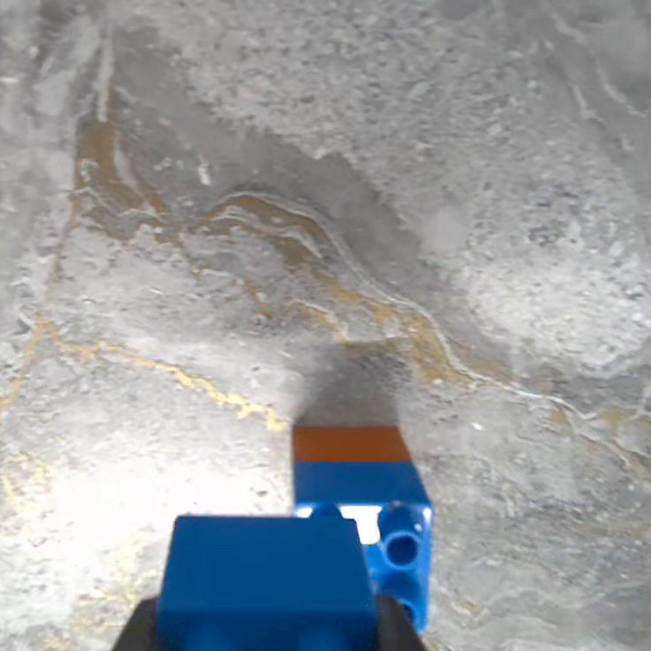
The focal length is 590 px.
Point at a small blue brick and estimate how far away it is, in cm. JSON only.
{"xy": [370, 493], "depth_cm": 13.7}
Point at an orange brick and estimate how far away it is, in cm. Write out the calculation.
Pixel: (318, 442)
Edges: (293, 444), (404, 444)
Size in the image = 404 - 293 = 111 px
Real size ≈ 3.0 cm
Depth = focal length * real size / size in the image = 590 * 3.0 / 111 = 15.9 cm
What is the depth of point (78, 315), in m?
0.166
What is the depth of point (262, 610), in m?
0.084
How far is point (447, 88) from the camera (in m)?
0.153
